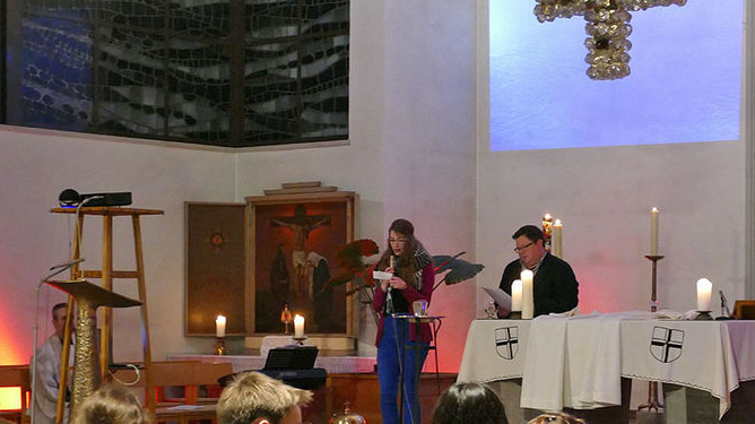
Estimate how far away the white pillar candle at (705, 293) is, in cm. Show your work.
Opposite edges: (704, 277), (704, 313)
Real span ≈ 20.4 cm
Apparent span = 313 - 277 = 36 px
Focal length ≈ 1260 px
Depth = focal length * real span / apparent span = 1260 * 20.4 / 36 = 714.0 cm
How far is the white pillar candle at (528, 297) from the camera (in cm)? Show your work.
Opposite edges: (527, 270), (528, 319)
Real span ≈ 29.7 cm
Apparent span = sqrt((528 - 527)^2 + (319 - 270)^2) = 49 px
Depth = focal length * real span / apparent span = 1260 * 29.7 / 49 = 763.7 cm
